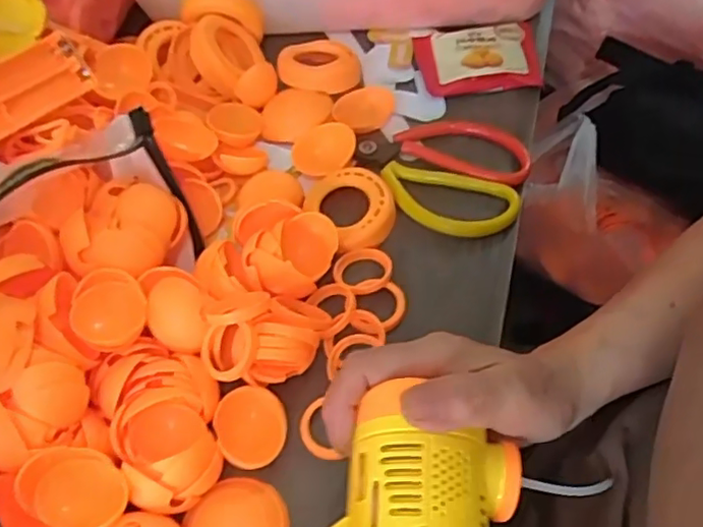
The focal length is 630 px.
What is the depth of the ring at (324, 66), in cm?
45.1
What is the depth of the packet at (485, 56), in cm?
46.2
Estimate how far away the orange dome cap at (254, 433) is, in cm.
32.9
